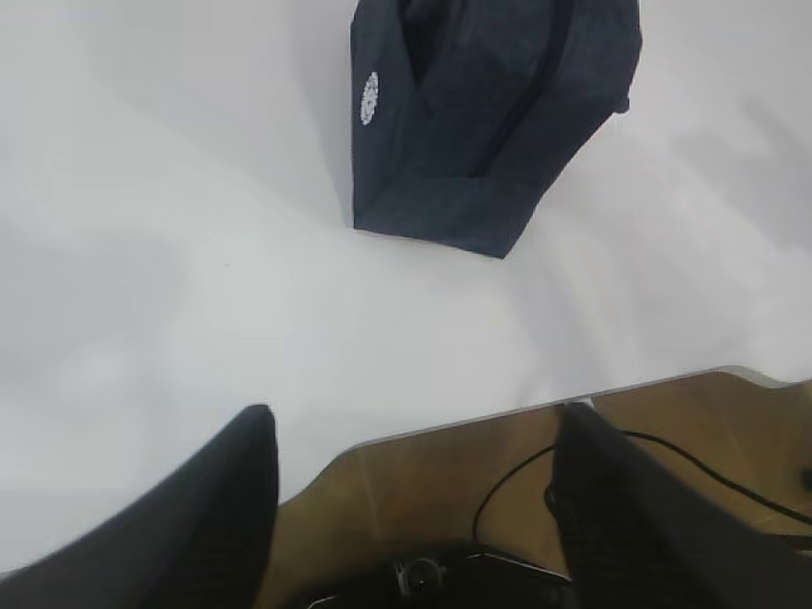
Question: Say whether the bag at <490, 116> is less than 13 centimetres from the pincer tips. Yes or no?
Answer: no

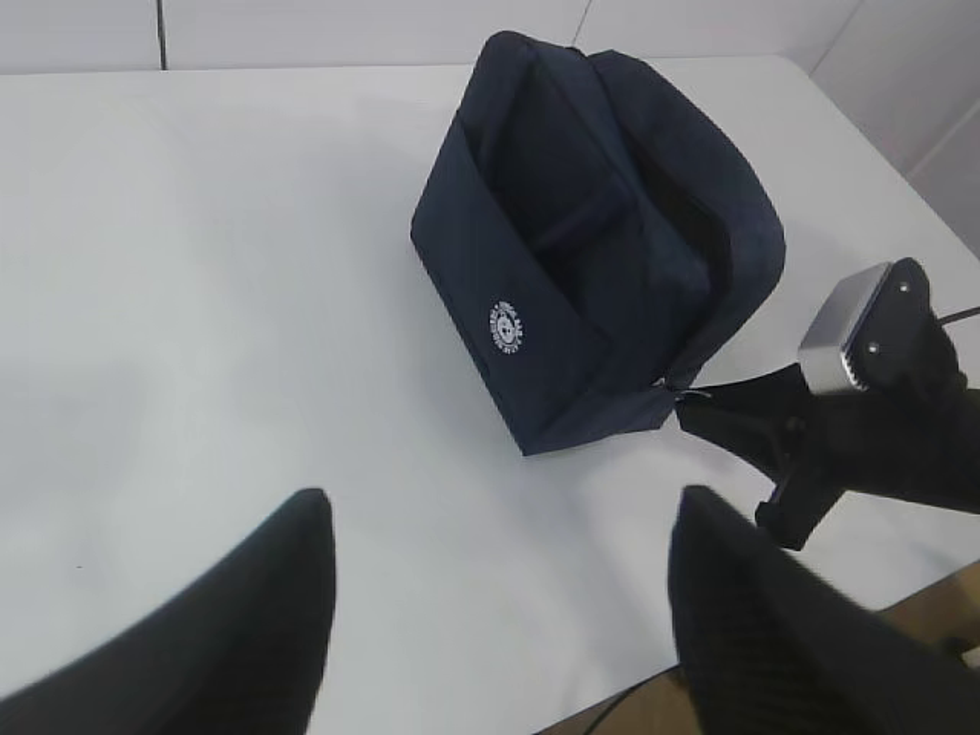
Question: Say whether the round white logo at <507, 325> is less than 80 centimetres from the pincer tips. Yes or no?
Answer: yes

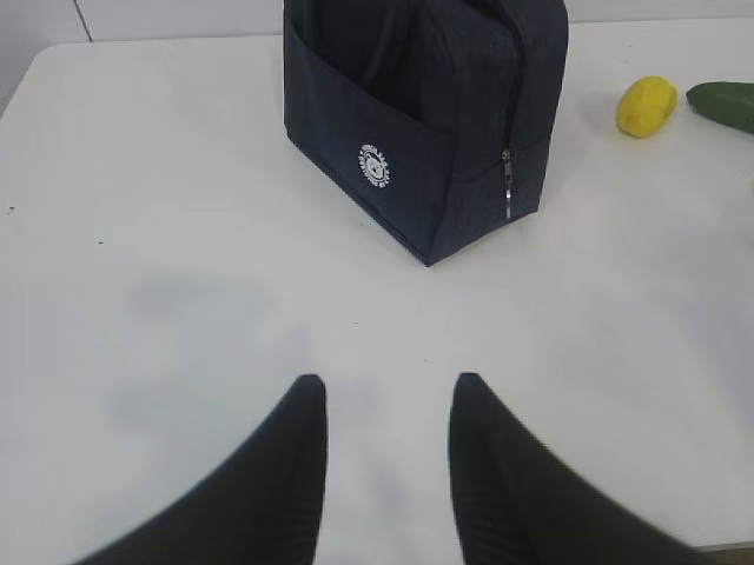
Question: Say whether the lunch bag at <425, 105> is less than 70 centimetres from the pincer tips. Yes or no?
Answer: yes

